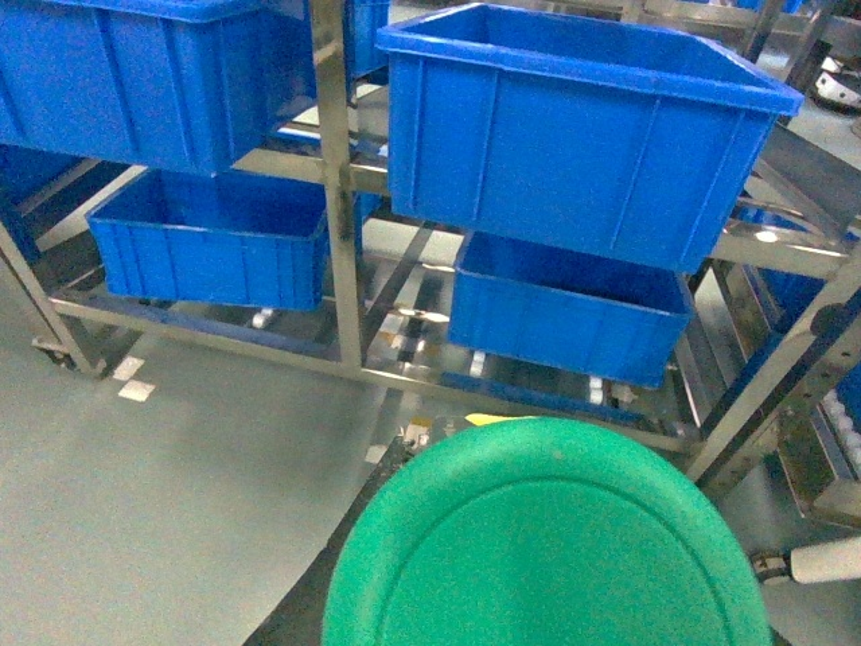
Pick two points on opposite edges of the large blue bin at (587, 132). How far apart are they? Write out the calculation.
Actual span ≈ 32.9 cm
Opposite edges: (391, 93), (751, 165)
Span in pixels = √((751 − 391)² + (165 − 93)²) = 367 px
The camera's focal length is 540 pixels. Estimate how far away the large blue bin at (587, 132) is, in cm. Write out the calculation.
Depth = focal length × actual span ÷ span in pixels = 540 × 32.9 ÷ 367 = 48.4 cm
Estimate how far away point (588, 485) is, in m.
0.070
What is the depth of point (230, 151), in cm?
62.0
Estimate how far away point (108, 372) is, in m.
1.299
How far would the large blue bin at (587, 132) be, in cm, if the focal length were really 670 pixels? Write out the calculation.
Depth = focal length × actual span ÷ span in pixels = 670 × 32.9 ÷ 367 = 60.1 cm
